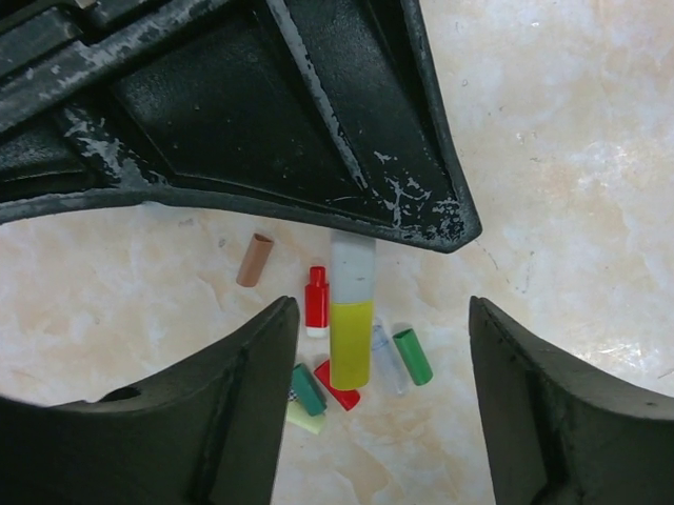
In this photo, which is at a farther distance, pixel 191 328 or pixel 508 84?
pixel 191 328

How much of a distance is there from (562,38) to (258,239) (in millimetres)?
189

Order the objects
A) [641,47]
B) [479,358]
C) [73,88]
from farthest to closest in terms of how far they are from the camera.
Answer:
[641,47] → [479,358] → [73,88]

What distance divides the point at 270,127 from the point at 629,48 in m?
0.199

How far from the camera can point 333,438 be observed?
0.924ft

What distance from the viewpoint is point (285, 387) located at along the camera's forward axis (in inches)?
5.06

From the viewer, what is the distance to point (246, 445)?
0.305ft

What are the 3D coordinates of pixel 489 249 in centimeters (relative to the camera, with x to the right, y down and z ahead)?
(8.1, -0.1, 23.6)

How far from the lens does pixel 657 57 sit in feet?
0.650

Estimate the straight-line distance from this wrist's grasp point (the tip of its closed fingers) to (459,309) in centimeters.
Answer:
11.2

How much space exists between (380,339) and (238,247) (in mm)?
100

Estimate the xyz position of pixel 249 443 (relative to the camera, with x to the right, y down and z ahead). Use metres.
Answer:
(-0.018, 0.039, 0.094)

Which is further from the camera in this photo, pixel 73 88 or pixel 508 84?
pixel 508 84

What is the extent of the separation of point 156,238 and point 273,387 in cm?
20.9

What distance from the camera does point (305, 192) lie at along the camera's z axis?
0.338ft

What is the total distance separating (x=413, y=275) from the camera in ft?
0.821

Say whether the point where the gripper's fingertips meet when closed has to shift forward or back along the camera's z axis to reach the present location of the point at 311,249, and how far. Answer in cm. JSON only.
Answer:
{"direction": "forward", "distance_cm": 11.6}

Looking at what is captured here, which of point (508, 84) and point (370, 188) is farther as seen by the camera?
point (508, 84)

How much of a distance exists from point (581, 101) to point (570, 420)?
0.196 metres

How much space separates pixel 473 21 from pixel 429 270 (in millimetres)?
130

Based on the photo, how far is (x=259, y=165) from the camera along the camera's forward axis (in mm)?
98

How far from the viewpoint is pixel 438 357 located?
0.254 meters

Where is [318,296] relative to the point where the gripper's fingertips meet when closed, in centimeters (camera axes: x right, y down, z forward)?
(-2.5, 0.5, 10.8)

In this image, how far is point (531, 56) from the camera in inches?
8.45

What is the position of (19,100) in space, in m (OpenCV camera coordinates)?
(-0.047, -0.022, 0.071)

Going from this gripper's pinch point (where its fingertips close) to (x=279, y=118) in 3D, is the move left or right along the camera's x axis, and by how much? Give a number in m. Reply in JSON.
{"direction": "left", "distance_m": 0.027}

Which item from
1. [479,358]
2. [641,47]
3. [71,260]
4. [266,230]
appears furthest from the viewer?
[71,260]
